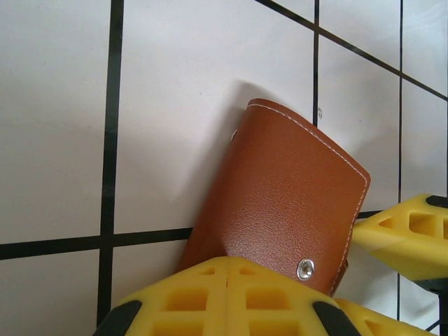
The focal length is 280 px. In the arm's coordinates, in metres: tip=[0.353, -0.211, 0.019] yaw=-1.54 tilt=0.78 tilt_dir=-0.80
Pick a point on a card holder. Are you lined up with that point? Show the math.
Card holder: pixel (287, 197)
Where the gripper would land if lowered straight down: (205, 261)
Error right in the image ≈ 0.022 m
Error up in the image ≈ 0.024 m
Image right, in the arm's axes = (cos(yaw), sin(yaw)) = (cos(-1.54), sin(-1.54)) = (0.031, -1.000)
Image up, in the arm's axes = (-sin(yaw), cos(yaw)) = (1.000, 0.031)
Move = error right × image right + error up × image up = 0.022 × (0.031, -1.000) + 0.024 × (1.000, 0.031) = (0.025, -0.021) m
New position = tip + move = (0.353, -0.211) + (0.025, -0.021) = (0.378, -0.232) m
Distance to move = √(0.025² + (-0.021)²) = 0.033 m
Lined up (within 0.02 m)? 0.033 ≥ 0.02, so no
